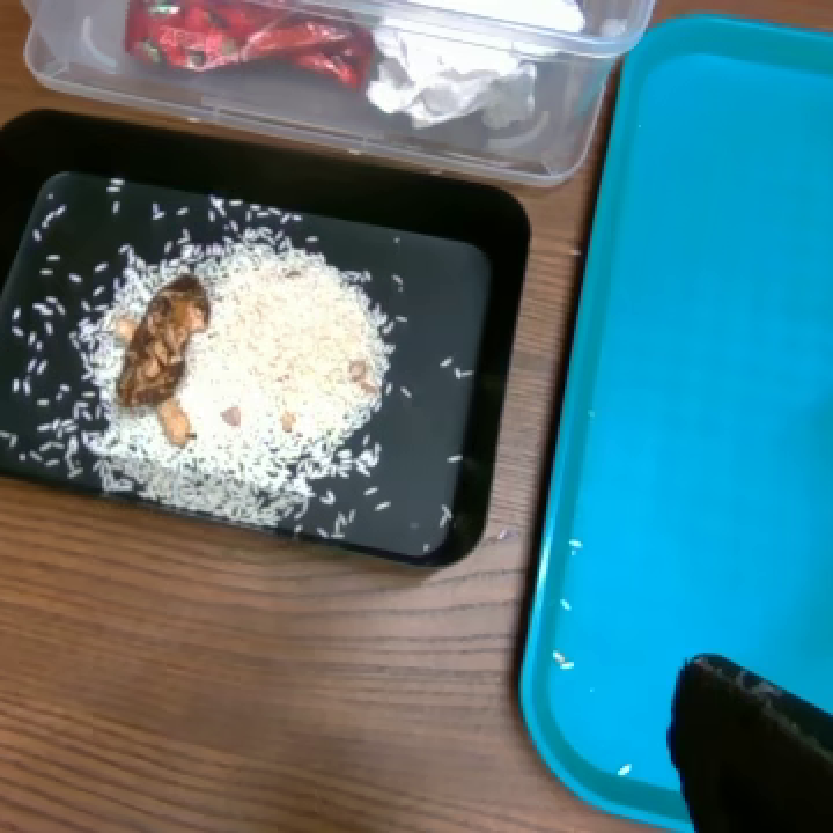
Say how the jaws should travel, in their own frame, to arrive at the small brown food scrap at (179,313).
Left: 6.7 cm; down: 4.3 cm; forward: 28.2 cm
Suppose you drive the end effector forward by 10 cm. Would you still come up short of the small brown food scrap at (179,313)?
Yep
